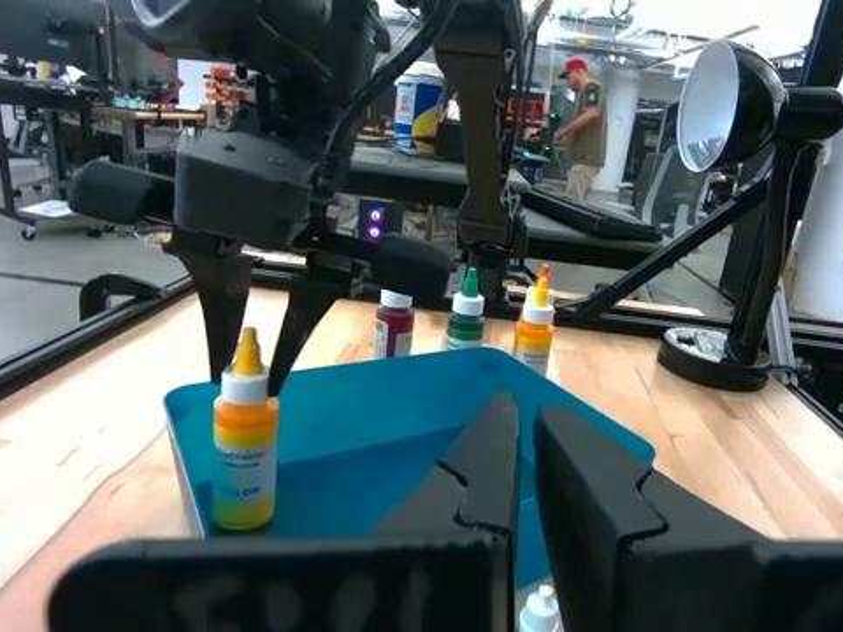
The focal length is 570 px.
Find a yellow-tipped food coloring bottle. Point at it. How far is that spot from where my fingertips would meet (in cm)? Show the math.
Where the fingertips would meet: pixel (533, 421), depth ~ 11.0 cm
Yellow-tipped food coloring bottle: pixel (243, 460), depth ~ 33.3 cm
Forward = object depth - fingertip depth = 33.3 - 11.0 = 22.3 cm
Right of the fingertips ~ -15.0 cm
Down from the fingertips ~ 6.2 cm
Total distance = sqrt(forward**2 + right**2 + down**2) = sqrt(22.3**2 + (-15.0)**2 + 6.2**2) = 27.6 cm
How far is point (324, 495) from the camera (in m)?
0.391
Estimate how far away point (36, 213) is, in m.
3.354
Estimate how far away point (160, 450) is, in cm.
43.1
